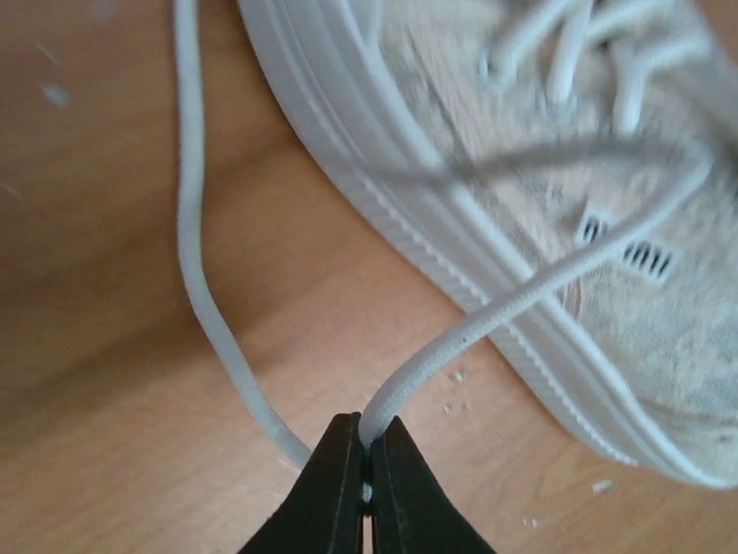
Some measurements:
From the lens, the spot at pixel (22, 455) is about 12 cm away.
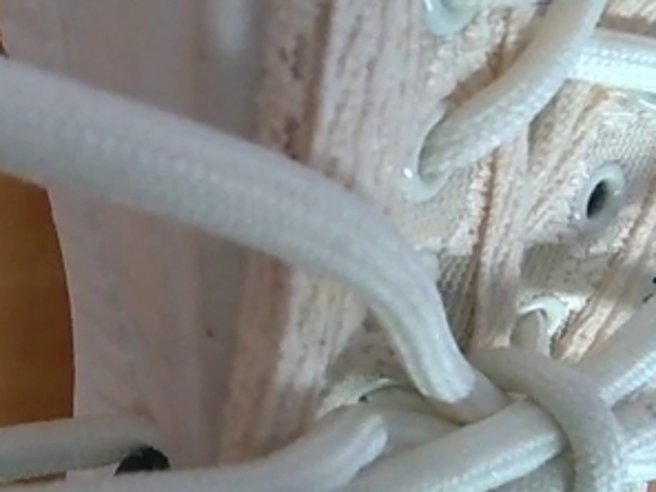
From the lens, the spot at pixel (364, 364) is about 8 cm away.
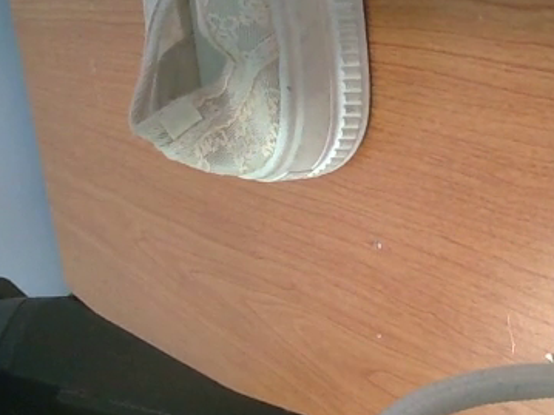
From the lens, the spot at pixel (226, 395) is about 12 cm away.
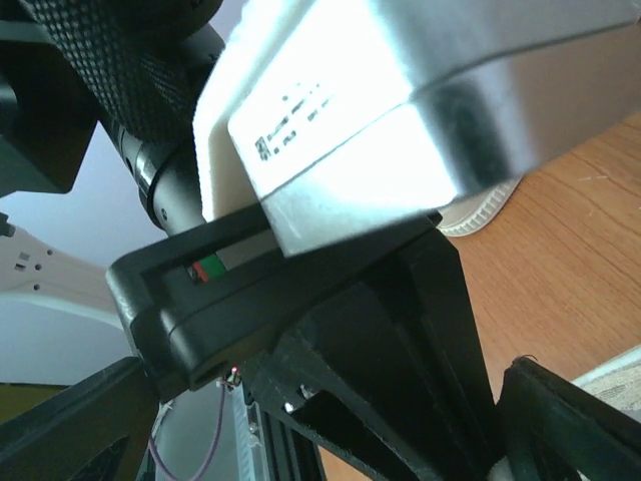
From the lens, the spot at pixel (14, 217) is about 69 cm away.
